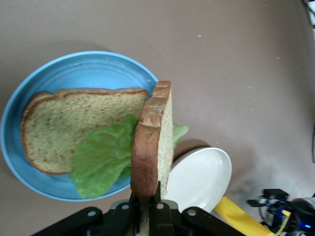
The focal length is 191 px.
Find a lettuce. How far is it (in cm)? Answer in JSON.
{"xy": [101, 157], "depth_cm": 20.4}
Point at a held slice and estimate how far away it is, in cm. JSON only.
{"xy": [153, 138], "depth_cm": 13.4}
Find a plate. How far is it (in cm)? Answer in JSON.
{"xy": [20, 165], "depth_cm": 21.1}
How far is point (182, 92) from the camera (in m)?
0.316
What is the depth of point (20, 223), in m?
0.256
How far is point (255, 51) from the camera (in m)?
0.367
